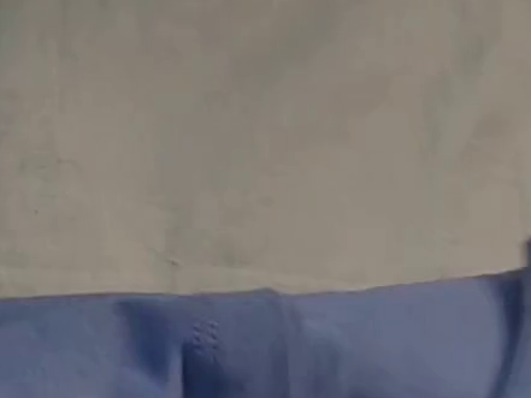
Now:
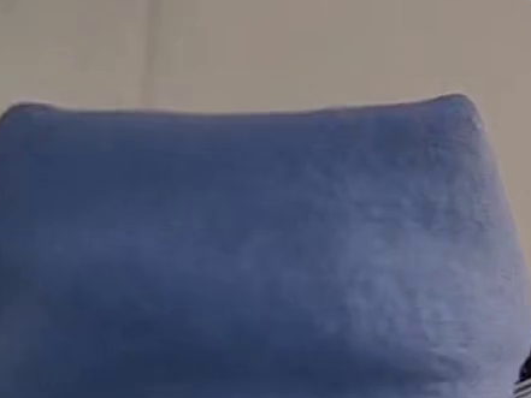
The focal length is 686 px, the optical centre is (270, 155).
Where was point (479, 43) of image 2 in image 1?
out of view
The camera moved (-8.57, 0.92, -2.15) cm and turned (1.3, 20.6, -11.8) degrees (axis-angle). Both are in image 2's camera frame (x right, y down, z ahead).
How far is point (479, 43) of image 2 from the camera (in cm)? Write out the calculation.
Match in image 1: out of view, so can't triangulate
Depth ≈ 40.2 cm
